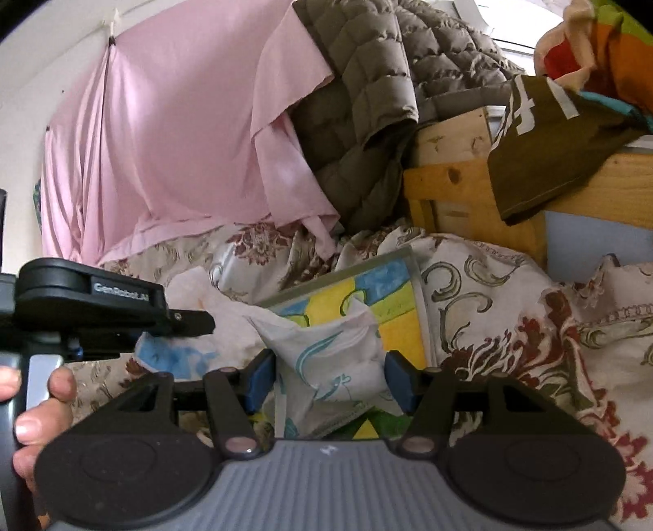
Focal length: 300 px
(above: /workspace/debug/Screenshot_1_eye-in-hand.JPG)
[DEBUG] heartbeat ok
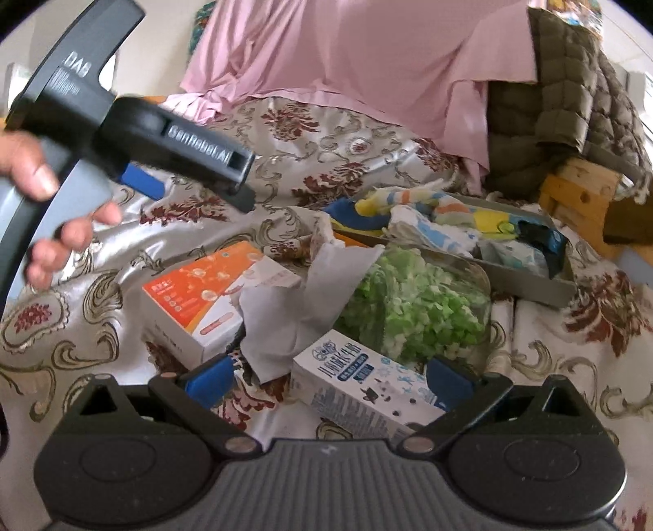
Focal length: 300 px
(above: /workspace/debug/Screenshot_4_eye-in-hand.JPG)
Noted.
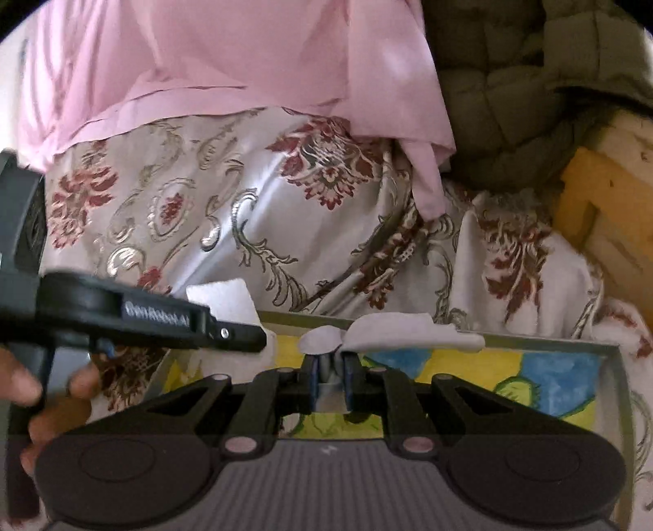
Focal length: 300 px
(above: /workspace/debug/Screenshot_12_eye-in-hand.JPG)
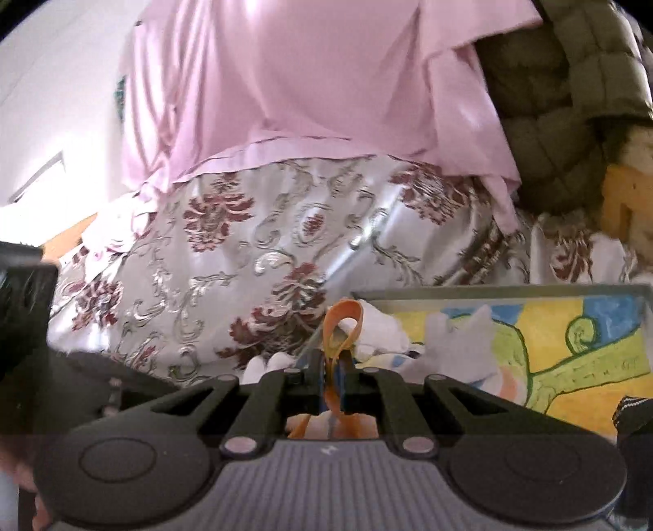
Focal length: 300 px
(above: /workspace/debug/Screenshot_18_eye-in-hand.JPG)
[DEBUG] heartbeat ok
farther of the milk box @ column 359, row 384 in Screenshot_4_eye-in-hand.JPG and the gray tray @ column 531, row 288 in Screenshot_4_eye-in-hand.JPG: gray tray
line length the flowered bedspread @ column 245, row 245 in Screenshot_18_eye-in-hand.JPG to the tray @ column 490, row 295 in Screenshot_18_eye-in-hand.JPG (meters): 0.342
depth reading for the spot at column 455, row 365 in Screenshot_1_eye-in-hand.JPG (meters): 0.201
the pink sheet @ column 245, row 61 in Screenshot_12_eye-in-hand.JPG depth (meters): 0.493
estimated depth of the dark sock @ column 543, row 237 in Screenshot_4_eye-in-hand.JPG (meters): 0.301
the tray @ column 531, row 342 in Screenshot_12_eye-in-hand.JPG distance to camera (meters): 0.173
